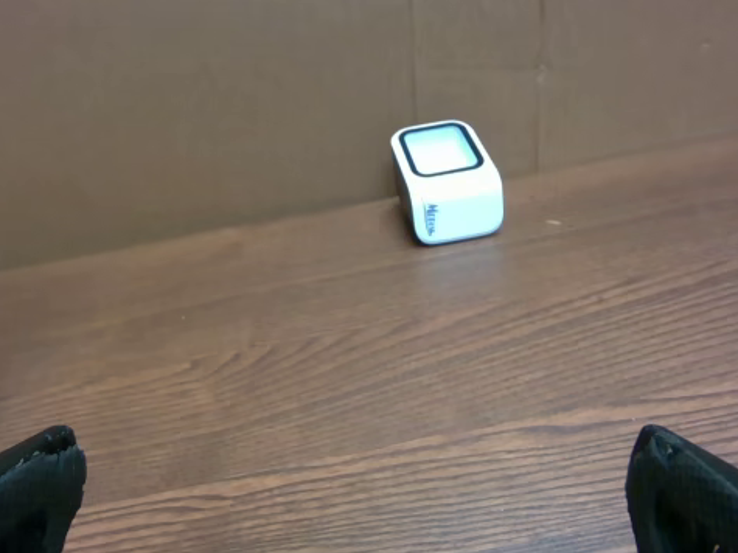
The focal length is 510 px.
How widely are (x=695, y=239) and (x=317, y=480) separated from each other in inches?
15.48

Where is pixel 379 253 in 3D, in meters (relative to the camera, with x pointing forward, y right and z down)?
(0.512, 0.010, -0.023)

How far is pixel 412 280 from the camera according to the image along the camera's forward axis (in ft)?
1.512

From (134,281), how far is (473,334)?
359 millimetres

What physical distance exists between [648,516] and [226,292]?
17.20 inches

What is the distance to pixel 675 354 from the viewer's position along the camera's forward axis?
0.346 m

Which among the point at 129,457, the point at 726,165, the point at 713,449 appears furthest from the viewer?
the point at 726,165

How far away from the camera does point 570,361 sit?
1.149ft

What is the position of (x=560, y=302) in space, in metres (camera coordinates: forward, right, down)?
(0.409, 0.149, 0.020)

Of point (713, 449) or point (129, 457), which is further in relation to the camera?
point (129, 457)

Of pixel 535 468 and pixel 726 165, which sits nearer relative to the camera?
pixel 535 468

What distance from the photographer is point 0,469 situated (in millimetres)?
70

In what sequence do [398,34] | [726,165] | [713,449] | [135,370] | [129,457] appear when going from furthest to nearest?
1. [726,165]
2. [398,34]
3. [135,370]
4. [129,457]
5. [713,449]

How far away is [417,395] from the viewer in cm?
33.9

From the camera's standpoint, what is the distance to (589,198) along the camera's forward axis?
22.16 inches

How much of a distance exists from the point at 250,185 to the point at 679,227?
0.458 meters

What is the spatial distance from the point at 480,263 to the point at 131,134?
0.421m

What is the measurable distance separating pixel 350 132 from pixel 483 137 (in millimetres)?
163

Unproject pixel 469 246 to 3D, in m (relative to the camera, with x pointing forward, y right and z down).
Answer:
(0.503, 0.097, -0.029)

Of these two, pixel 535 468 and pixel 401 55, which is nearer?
pixel 535 468

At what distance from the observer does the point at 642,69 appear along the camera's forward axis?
0.610 metres

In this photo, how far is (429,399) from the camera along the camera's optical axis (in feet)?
1.094

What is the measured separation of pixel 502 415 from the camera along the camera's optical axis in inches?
12.43
